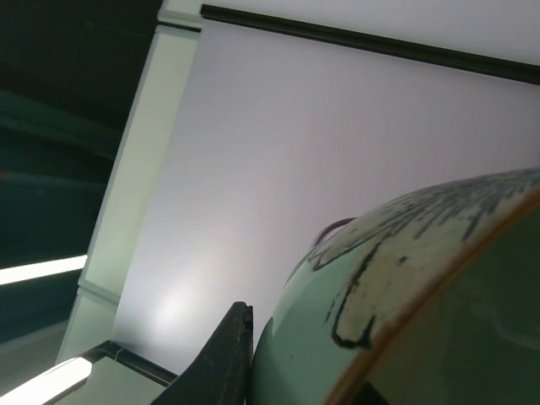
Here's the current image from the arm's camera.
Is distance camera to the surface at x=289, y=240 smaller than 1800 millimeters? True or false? true
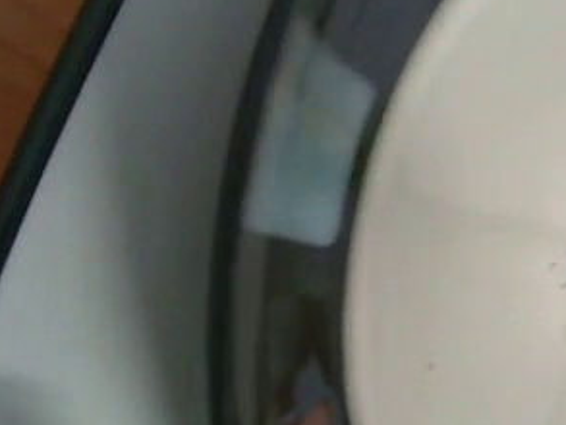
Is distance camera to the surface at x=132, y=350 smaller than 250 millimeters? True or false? true
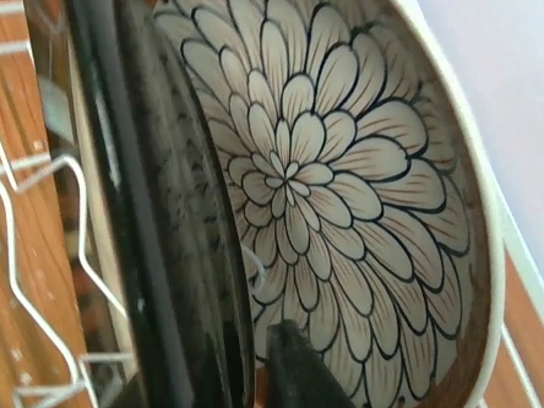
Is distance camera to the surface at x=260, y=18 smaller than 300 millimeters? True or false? true
